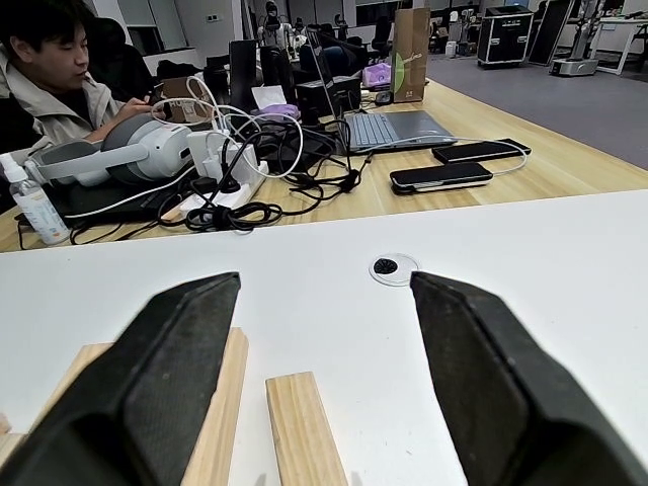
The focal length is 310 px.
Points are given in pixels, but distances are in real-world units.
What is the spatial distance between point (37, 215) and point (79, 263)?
13.4cm

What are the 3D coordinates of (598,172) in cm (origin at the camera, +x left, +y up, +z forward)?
(-45.6, 14.6, 50.7)

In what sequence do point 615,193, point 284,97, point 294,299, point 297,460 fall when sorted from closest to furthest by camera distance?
point 297,460
point 294,299
point 615,193
point 284,97

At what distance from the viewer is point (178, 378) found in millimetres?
65

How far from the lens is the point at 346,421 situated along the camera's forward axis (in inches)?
8.60

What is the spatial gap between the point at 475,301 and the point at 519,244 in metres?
0.355

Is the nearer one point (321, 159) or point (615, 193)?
point (615, 193)

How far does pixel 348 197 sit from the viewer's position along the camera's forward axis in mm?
531

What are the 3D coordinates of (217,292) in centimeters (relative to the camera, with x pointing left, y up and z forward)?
(2.9, -0.9, 8.4)

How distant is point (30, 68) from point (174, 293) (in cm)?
118.2

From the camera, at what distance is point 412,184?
1.684 ft

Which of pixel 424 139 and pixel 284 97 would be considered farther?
pixel 284 97

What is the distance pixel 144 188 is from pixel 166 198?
2.78 inches

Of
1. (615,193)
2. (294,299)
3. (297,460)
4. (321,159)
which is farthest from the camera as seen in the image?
(321,159)

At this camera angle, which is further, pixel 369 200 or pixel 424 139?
pixel 424 139

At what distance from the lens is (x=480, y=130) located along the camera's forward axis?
2.475 ft

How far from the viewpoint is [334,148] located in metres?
0.734

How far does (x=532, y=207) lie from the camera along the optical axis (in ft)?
1.402

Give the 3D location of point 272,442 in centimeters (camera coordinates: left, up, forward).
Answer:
(3.5, -12.5, 21.2)

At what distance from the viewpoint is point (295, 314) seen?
0.308 meters

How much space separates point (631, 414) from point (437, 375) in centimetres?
22.8

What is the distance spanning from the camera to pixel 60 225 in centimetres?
49.6

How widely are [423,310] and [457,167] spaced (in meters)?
0.541
